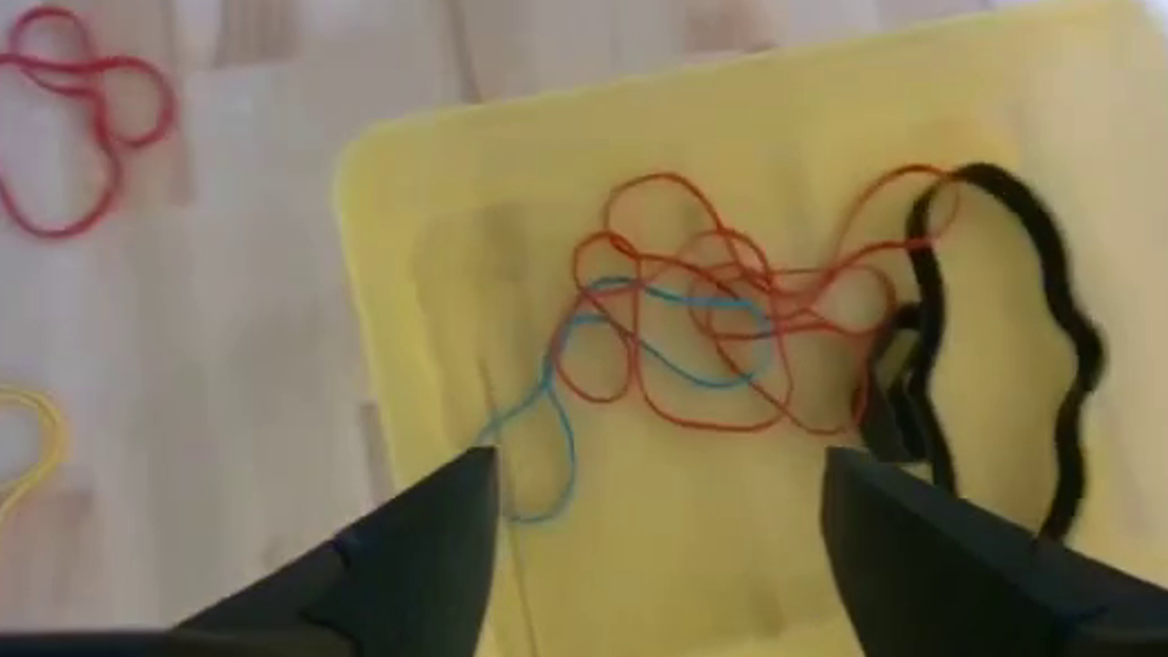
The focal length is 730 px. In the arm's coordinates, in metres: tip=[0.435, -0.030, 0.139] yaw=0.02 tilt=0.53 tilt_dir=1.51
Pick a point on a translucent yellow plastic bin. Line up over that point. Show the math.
Translucent yellow plastic bin: pixel (671, 655)
Where the gripper would land: (617, 486)
Offset right in the picture ~ 0.019 m
Offset up in the picture ~ -0.057 m
Picture right, in the arm's axes = (cos(yaw), sin(yaw)) = (cos(0.02), sin(0.02)) = (1.000, 0.020)
Picture up, in the arm's axes = (-sin(yaw), cos(yaw)) = (-0.020, 1.000)
Move = offset right * picture right + offset up * picture up = 0.019 * (1.000, 0.020) + (-0.057) * (-0.020, 1.000) = (0.020, -0.057) m
Goal = tip + move = (0.435, -0.030) + (0.020, -0.057) = (0.455, -0.087) m
Length of the move = sqrt(0.020**2 + (-0.057)**2) = 0.060 m
Already lined up (within 0.02 m)? 0.060 >= 0.02, so no
